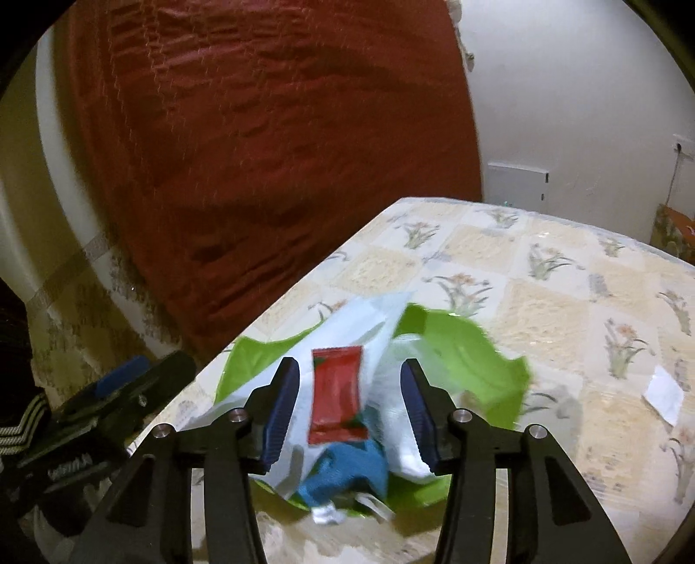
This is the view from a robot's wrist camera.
| the green tray near 469,360 z distance from camera | 0.188 metres. |
| real distance the bench near 565,304 to point 391,260 | 0.230 metres. |
| dist the white tissue near 369,330 to the green tray near 469,360 | 0.082 metres. |
| depth to the red sachet near 337,393 | 0.159 metres. |
| the white tissue near 369,330 camera range | 0.196 metres. |
| farther from camera (point 490,150 vs the bench near 565,304) | Point 490,150. |
| point 357,106 z-depth | 0.608 metres. |
